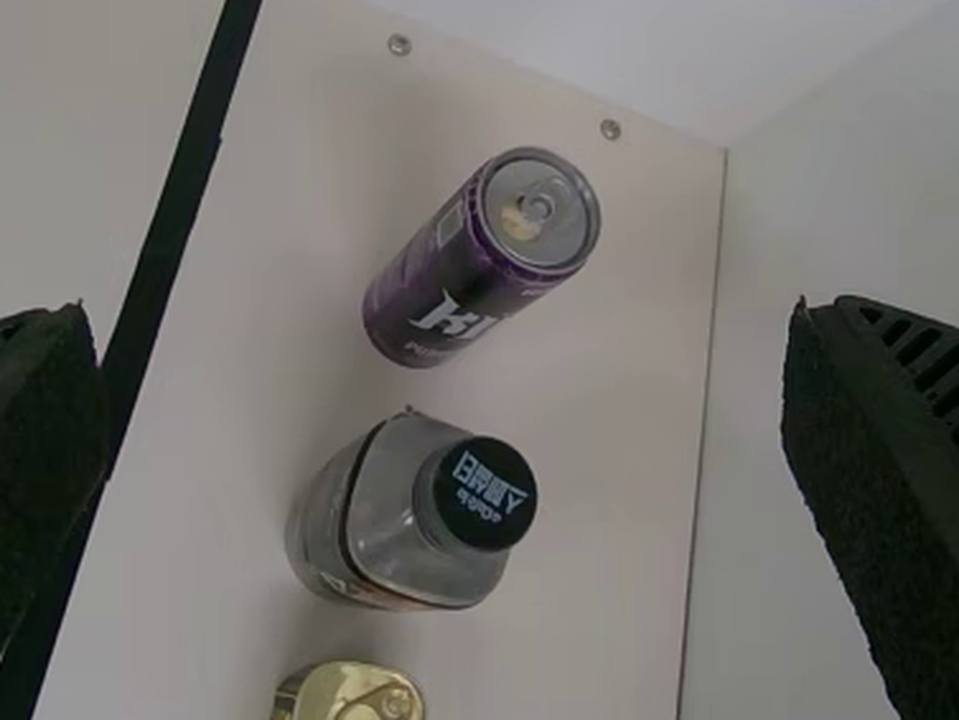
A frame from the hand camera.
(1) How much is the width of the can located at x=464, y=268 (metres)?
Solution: 0.053 m
